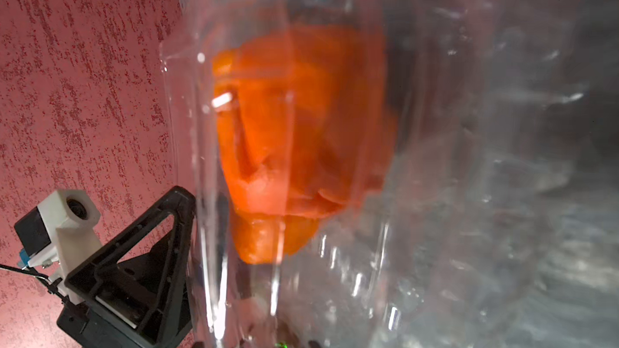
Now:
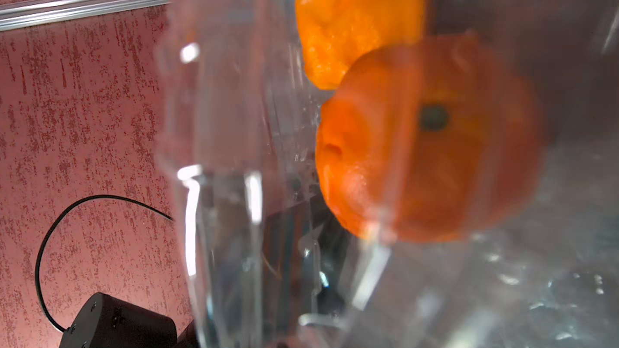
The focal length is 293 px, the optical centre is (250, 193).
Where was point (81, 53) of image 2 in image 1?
out of view
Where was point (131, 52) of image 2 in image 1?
[38, 18]
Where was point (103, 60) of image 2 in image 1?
[4, 28]
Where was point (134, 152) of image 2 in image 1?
[57, 134]
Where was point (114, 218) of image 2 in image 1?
hidden
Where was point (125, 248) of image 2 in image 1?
hidden
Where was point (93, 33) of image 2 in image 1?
out of view
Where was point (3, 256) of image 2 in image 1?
out of view
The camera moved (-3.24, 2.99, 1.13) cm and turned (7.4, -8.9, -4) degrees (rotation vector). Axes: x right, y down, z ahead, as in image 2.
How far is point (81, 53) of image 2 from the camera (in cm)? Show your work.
In image 1: out of view, so can't triangulate
Depth by eye ≈ 65.9 cm
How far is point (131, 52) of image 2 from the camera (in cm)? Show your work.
In image 1: (38, 18)
Lens distortion: small, but non-square pixels can throw off triangulation
Depth by eye ≈ 67.2 cm
